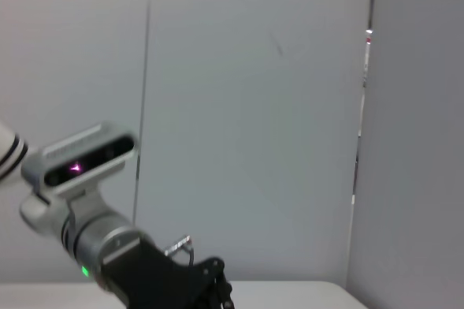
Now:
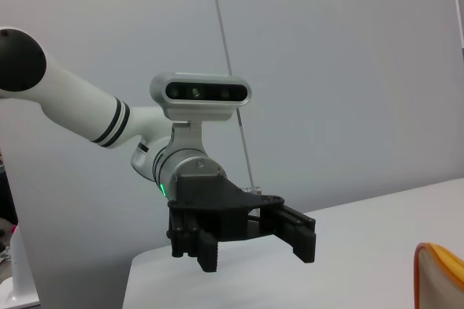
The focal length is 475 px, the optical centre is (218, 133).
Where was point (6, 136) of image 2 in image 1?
out of view
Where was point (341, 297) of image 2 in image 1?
out of view
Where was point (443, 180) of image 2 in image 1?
[310, 278]
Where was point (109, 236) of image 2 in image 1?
out of view
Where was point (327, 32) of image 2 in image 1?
[241, 113]
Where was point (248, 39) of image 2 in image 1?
[166, 98]
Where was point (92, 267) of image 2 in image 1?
out of view
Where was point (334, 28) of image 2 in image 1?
[249, 112]
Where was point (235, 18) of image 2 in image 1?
[159, 75]
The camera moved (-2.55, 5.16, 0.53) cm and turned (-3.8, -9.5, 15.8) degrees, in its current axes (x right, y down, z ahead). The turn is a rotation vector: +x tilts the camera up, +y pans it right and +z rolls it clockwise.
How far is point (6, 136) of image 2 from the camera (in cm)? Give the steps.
Same point in image 1: out of view, so can't triangulate
Depth by eye: about 74.8 cm
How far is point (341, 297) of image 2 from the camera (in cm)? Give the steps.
Same point in image 1: out of view, so can't triangulate
Depth by eye: about 51.5 cm
